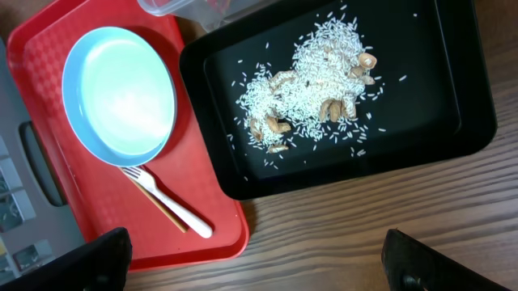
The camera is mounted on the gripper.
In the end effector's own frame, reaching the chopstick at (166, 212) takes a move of 13.3cm to the left, 17.8cm down and 23.3cm forward.
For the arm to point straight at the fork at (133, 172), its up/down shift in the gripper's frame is 12.5cm down.
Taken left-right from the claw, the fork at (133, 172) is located 18.2cm to the left.
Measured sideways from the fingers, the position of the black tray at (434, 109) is 17.7cm to the right.
